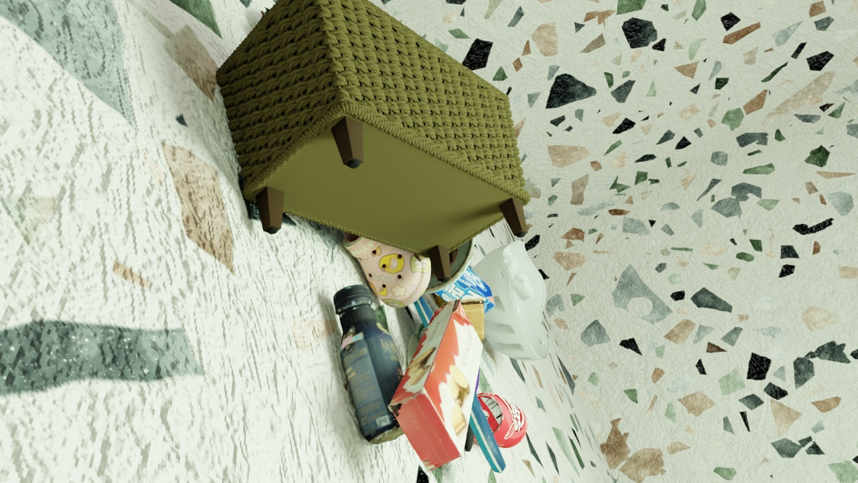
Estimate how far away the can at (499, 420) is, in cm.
96.2
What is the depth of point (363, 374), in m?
0.600
